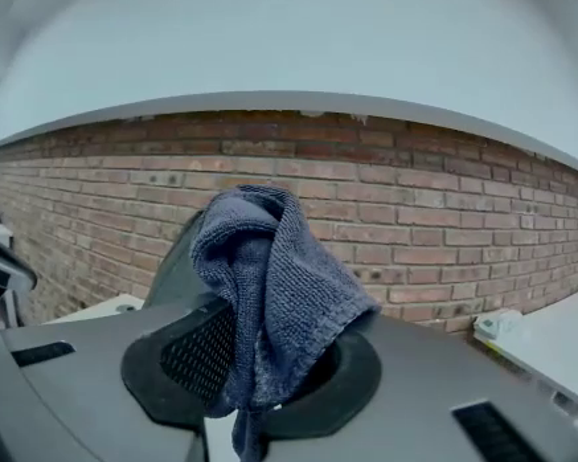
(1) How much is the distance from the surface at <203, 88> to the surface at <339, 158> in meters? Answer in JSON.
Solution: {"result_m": 0.441}
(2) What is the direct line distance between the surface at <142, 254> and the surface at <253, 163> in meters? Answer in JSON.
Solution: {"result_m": 0.502}
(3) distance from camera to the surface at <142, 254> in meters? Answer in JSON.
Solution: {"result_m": 0.594}
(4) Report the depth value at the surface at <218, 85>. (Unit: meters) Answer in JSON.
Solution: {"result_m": 0.416}
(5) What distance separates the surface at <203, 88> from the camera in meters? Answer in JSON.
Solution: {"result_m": 0.417}
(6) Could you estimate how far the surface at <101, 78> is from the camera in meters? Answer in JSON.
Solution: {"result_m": 0.412}
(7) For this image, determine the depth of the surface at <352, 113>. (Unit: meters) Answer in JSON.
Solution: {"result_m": 0.510}
